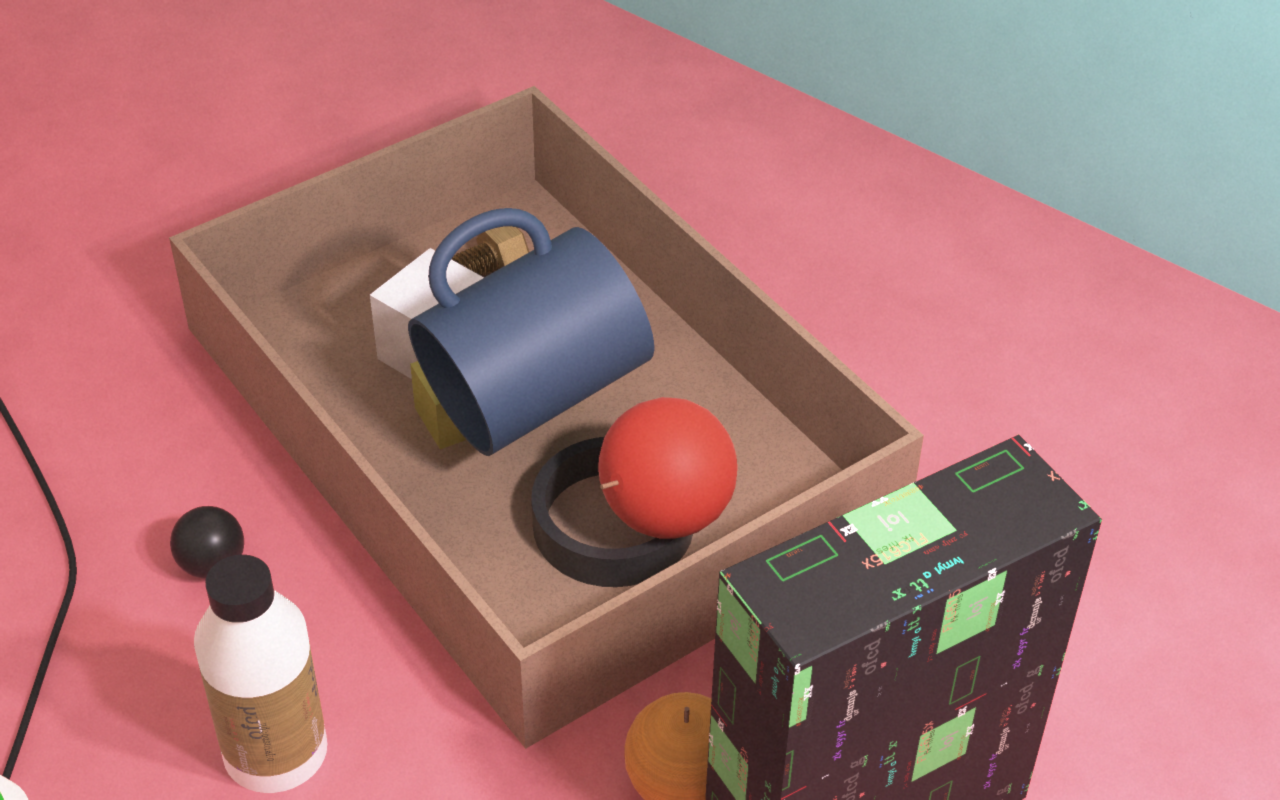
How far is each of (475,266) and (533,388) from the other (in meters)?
0.195

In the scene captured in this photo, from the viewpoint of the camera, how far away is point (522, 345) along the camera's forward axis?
3.426 ft

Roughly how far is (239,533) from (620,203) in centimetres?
32.6

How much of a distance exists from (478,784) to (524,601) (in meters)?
0.116

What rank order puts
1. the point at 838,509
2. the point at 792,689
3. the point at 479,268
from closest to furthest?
1. the point at 792,689
2. the point at 838,509
3. the point at 479,268

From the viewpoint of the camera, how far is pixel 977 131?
4.289 feet

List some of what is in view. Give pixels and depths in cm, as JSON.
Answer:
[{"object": "mug", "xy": [527, 331], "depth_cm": 104.6}]

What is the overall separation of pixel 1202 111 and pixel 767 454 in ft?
1.114

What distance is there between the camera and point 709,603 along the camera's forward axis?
1.025 metres

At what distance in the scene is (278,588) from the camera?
1.073 meters

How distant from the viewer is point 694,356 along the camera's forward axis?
1.198 m

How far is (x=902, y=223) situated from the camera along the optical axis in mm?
1291

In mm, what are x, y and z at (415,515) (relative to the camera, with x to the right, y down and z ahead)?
(-127, 65, 1107)

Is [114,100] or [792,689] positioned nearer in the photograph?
[792,689]

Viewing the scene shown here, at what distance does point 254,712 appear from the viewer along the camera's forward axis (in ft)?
3.059

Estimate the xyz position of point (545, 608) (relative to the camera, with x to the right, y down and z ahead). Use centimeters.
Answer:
(-5.1, 11.3, 106.1)

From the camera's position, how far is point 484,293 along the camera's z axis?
1059 mm

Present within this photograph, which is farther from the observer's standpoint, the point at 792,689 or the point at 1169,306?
the point at 1169,306
